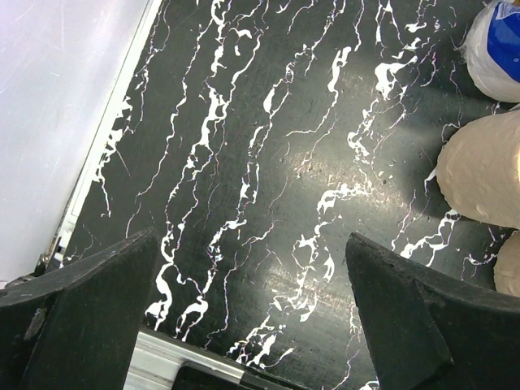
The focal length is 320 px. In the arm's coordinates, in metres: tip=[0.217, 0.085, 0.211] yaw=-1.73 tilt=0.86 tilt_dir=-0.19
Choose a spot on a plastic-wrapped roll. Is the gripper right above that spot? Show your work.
Plastic-wrapped roll: at (490, 48)
Going straight down, the gripper lands at: (247, 211)
Gap right in the image ~ 0.221 m
Gap up in the image ~ 0.155 m
Image right, in the arm's axes = (cos(yaw), sin(yaw)) = (cos(-1.73), sin(-1.73)) = (-0.159, -0.987)
Image up, in the arm's axes = (-sin(yaw), cos(yaw)) = (0.987, -0.159)
Move = gap right * image right + gap up * image up = 0.221 * (-0.159, -0.987) + 0.155 * (0.987, -0.159) = (0.118, -0.243) m
New position = tip + move = (0.217, 0.085) + (0.118, -0.243) = (0.335, -0.158) m
Length of the move = sqrt(0.118**2 + (-0.243)**2) = 0.270 m
Lined up (within 0.02 m)? 0.270 >= 0.02, so no
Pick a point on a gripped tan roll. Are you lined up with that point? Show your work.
Gripped tan roll: at (477, 166)
Going straight down, the gripper lands at: (247, 211)
Gap right in the image ~ 0.206 m
Gap up in the image ~ 0.045 m
Image right, in the arm's axes = (cos(yaw), sin(yaw)) = (cos(-1.73), sin(-1.73)) = (-0.159, -0.987)
Image up, in the arm's axes = (-sin(yaw), cos(yaw)) = (0.987, -0.159)
Move = gap right * image right + gap up * image up = 0.206 * (-0.159, -0.987) + 0.045 * (0.987, -0.159) = (0.012, -0.210) m
New position = tip + move = (0.217, 0.085) + (0.012, -0.210) = (0.229, -0.125) m
Length of the move = sqrt(0.012**2 + (-0.210)**2) = 0.210 m
Lined up (within 0.02 m)? 0.210 >= 0.02, so no
